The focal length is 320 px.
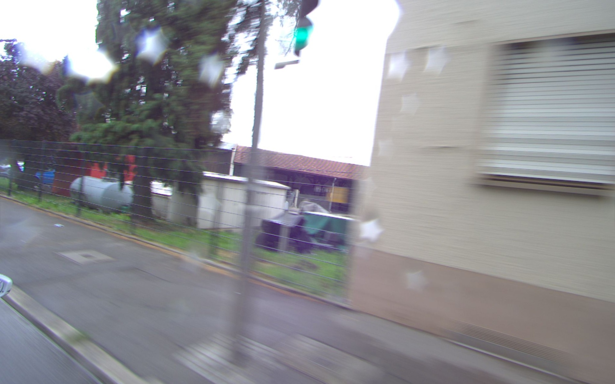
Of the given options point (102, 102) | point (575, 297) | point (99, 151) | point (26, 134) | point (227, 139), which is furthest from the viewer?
point (26, 134)

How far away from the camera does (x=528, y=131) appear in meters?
3.19

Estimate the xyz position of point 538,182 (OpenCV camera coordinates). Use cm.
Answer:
(223, -17, 306)

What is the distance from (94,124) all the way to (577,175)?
35.7ft

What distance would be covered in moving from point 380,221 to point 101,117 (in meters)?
8.63

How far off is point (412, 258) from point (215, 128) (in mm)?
4457

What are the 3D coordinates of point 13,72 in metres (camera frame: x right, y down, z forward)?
(-12.82, -5.34, 13.73)

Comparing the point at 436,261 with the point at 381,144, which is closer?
the point at 436,261

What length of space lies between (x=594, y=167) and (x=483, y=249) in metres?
1.20

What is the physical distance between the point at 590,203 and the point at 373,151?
2.18m

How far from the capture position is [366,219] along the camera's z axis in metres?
4.01

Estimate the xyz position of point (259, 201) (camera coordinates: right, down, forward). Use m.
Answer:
(-0.40, 0.00, 2.58)

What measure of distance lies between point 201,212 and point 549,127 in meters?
10.6

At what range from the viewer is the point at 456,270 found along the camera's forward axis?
344 cm

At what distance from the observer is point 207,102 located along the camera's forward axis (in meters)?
5.74

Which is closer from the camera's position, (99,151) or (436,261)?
(436,261)

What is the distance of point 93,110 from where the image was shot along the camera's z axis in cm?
946

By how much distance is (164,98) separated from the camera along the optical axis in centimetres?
835

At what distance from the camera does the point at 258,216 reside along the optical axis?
2525 millimetres

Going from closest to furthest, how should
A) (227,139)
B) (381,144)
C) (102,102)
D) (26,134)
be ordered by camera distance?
1. (381,144)
2. (227,139)
3. (102,102)
4. (26,134)

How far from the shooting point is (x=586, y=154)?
2914 millimetres

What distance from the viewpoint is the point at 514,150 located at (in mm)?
3220

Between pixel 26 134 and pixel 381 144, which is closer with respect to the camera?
pixel 381 144
